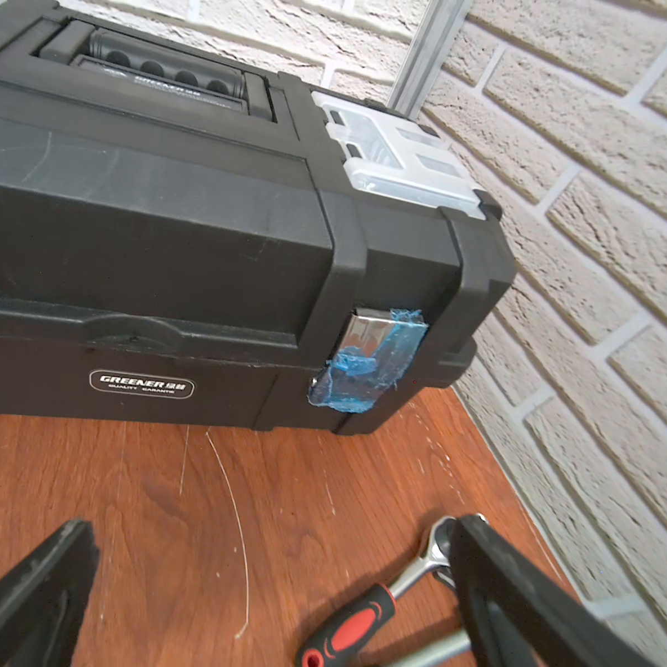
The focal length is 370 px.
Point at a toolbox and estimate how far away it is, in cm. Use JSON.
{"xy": [78, 218], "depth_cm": 14.8}
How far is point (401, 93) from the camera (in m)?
0.503
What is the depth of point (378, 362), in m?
0.213
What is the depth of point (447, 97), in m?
0.465
